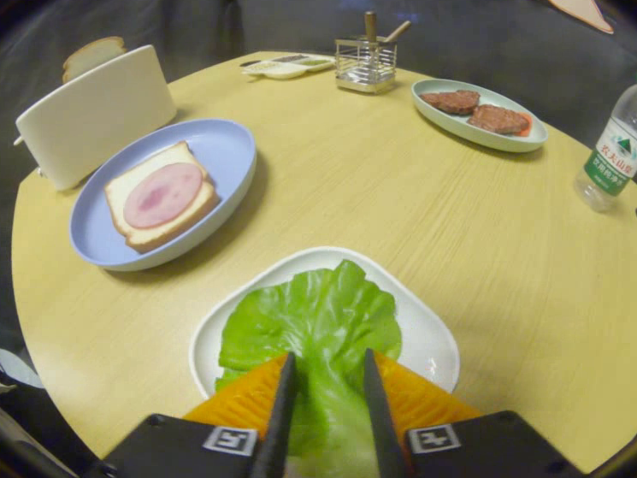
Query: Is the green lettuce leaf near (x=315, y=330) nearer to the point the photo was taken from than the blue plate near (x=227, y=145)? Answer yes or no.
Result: yes
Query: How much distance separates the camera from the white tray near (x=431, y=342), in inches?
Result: 6.2 inches
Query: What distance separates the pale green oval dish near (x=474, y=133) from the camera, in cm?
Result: 26.1 centimetres
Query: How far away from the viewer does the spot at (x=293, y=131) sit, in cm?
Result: 32.2 centimetres
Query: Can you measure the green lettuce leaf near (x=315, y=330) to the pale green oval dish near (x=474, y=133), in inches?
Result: 11.3 inches
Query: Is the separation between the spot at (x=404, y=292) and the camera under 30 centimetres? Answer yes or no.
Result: yes
